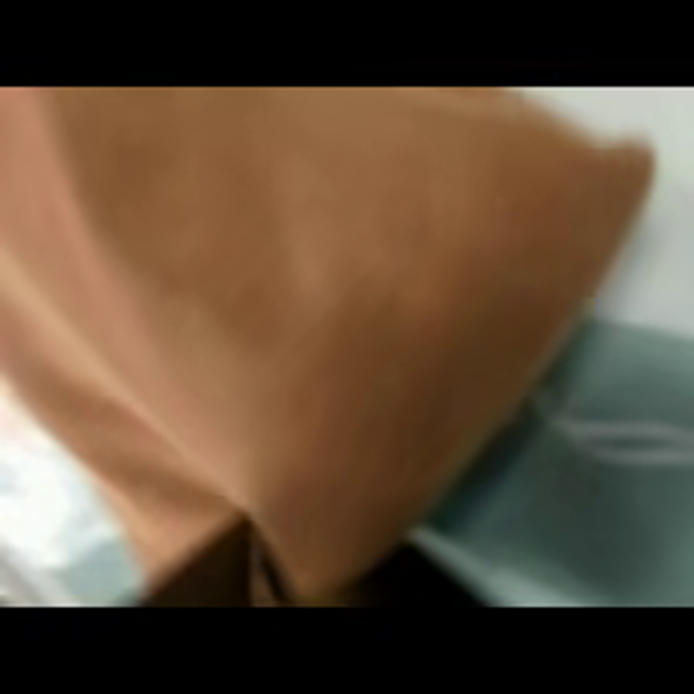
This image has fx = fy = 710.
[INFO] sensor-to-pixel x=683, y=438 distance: 0.111 m
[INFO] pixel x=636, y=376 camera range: 0.112 m
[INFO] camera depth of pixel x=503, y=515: 0.140 m
